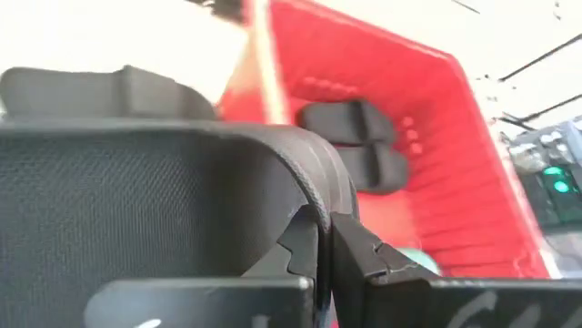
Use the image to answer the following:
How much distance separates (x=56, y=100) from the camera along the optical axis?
35.8 centimetres

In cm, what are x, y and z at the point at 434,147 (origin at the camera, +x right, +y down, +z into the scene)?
(28.0, -3.6, 58.2)

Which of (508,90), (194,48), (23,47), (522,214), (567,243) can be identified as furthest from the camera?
(508,90)

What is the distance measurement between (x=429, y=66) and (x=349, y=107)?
162 mm

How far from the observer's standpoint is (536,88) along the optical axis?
9.462 ft

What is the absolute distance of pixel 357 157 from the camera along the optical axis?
57.3 cm

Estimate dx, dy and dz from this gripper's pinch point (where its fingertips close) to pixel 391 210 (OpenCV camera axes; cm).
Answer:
(19.0, 7.3, 48.8)

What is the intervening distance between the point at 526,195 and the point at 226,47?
2797 millimetres

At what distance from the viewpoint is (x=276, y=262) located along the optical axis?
0.064 meters

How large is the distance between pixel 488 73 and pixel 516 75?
23.8 cm

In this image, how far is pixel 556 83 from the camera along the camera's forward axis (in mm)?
2759

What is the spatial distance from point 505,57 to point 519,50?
0.724ft

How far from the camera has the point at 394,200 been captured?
613 millimetres

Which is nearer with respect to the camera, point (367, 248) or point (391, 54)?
point (367, 248)

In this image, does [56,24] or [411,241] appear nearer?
[56,24]

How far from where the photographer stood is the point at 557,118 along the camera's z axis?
2686 millimetres

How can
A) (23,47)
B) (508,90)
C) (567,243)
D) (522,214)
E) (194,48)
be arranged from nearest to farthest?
(23,47)
(522,214)
(194,48)
(567,243)
(508,90)

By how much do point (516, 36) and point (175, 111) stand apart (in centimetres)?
450.1

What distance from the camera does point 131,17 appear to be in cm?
48.2

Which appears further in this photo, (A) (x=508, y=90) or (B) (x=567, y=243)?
(A) (x=508, y=90)

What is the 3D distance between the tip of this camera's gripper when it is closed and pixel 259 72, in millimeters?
231

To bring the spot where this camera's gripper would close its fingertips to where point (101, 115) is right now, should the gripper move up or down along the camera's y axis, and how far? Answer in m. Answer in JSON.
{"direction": "up", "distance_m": 0.083}

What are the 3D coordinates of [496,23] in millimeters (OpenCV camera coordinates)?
(2526, -1750, 3611)

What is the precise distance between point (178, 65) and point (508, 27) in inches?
175.60

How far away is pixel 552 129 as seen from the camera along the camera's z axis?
2.476 meters

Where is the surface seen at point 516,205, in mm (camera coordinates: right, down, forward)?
(352, 63, 461)

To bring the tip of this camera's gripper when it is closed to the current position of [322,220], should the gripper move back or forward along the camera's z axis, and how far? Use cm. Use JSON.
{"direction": "back", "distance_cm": 2.0}
